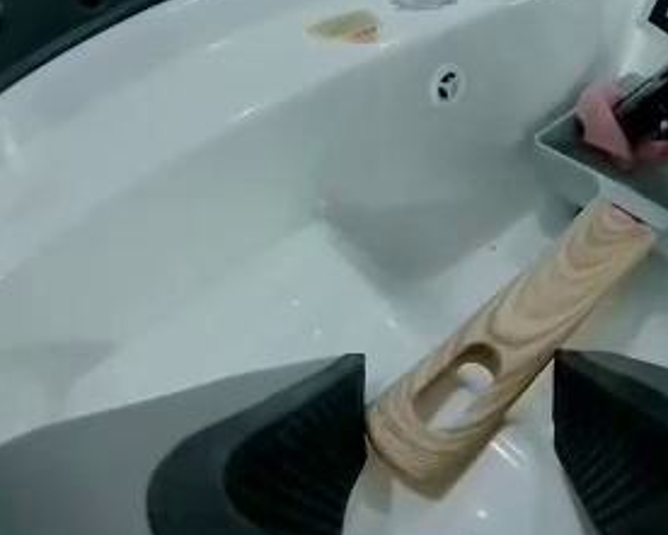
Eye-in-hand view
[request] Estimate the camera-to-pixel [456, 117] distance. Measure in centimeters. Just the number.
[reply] 19.3
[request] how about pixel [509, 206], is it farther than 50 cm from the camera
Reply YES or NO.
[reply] NO
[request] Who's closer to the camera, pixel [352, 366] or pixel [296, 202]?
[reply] pixel [352, 366]
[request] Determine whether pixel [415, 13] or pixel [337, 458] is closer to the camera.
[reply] pixel [337, 458]
